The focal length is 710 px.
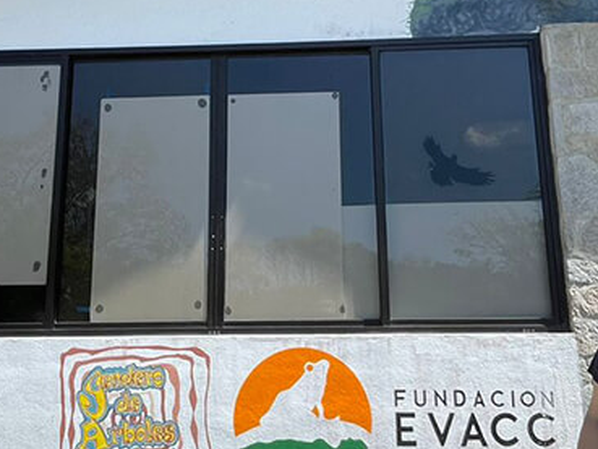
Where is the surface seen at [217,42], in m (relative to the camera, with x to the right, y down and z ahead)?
(-0.49, -1.08, 4.21)

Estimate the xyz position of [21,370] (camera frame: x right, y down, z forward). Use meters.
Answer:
(-1.50, 0.79, 3.79)

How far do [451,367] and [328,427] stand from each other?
717 mm

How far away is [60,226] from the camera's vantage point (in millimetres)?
4059

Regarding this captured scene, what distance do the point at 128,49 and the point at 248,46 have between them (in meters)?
0.72

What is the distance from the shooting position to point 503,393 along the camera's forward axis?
369 centimetres

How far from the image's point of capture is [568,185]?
12.8 feet

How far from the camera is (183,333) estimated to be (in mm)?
3844

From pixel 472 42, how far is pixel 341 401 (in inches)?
85.9

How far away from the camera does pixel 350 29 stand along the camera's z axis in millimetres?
4185

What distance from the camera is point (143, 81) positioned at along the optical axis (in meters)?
4.24

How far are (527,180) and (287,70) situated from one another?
1.52 m

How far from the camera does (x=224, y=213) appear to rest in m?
4.04

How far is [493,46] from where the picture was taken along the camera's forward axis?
4158 mm

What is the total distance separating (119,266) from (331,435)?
1.49 metres

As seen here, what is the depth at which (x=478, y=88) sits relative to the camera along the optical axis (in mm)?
4124

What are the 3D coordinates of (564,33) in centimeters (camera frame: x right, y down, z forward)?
(151, -109, 408)

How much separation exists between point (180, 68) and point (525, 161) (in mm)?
2088
